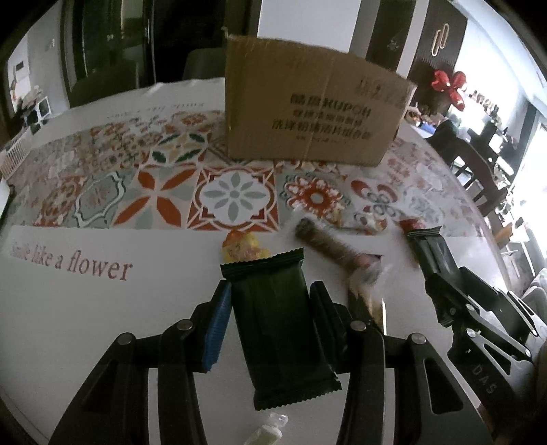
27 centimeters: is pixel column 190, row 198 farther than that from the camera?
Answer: No.
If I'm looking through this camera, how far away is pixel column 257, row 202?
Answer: 21.5 centimeters.
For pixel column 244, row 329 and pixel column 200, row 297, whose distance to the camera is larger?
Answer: Pixel column 200, row 297.
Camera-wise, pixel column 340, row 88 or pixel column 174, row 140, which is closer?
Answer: Pixel column 340, row 88.
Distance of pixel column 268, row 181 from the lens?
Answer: 23.6 centimeters.
